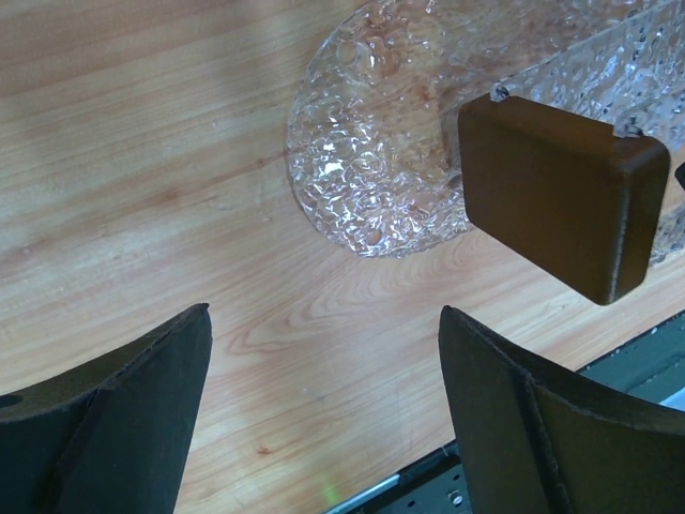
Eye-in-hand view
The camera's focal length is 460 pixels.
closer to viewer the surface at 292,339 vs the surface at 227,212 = The surface at 227,212.
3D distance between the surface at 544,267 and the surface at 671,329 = 0.317 m.
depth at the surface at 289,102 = 0.180 m.
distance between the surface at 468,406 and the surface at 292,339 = 0.129 m.
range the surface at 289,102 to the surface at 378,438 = 0.223 m.
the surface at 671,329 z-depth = 0.416 m.
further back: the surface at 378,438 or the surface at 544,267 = The surface at 378,438.
